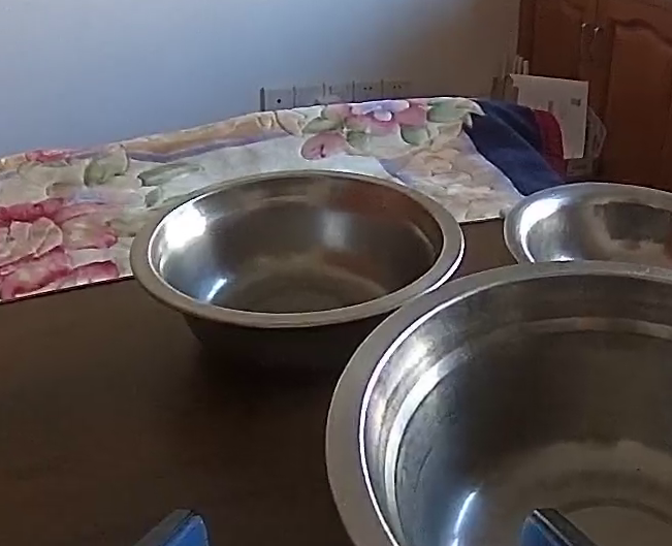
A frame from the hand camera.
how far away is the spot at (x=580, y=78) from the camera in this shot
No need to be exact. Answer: 70 in
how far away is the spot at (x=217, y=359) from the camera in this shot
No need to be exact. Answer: 11 in
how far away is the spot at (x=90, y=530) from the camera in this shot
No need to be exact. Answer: 9 in
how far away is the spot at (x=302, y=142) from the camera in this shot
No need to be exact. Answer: 47 in
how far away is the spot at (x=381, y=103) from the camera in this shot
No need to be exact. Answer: 50 in
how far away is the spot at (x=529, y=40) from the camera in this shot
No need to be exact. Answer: 78 in
